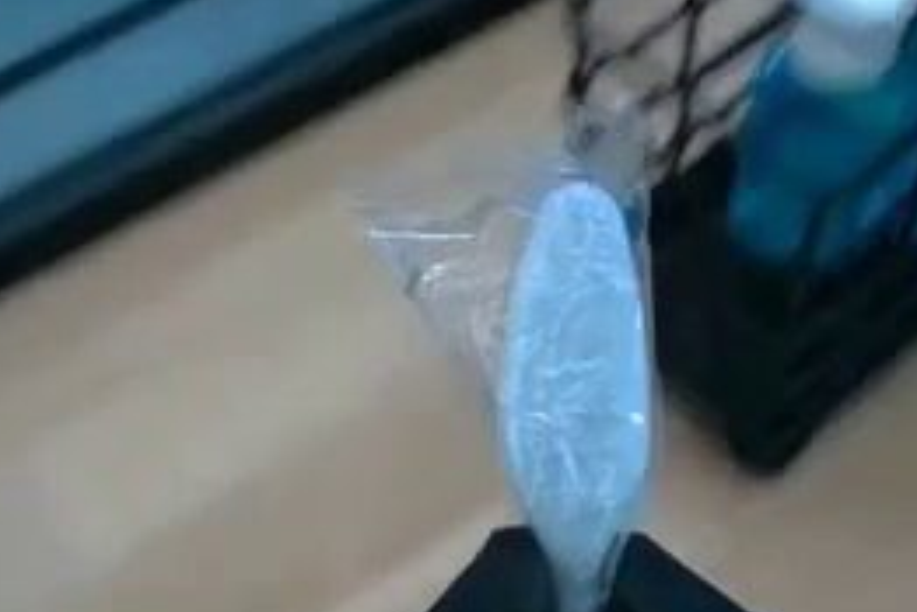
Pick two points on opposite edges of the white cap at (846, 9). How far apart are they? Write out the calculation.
Physical span ≈ 2.2 cm
Endpoints: (799, 1), (909, 21)
Span in the image = √((909 − 799)² + (21 − 1)²) = 112 px
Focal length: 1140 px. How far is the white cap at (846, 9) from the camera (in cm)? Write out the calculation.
Depth = focal length × physical span ÷ span in the image = 1140 × 2.2 ÷ 112 = 22.4 cm
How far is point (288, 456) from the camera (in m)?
0.297
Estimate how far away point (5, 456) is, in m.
0.305
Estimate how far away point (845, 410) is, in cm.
28.9
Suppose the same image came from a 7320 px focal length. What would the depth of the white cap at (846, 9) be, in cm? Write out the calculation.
Depth = focal length × physical span ÷ span in the image = 7320 × 2.2 ÷ 112 = 143.8 cm
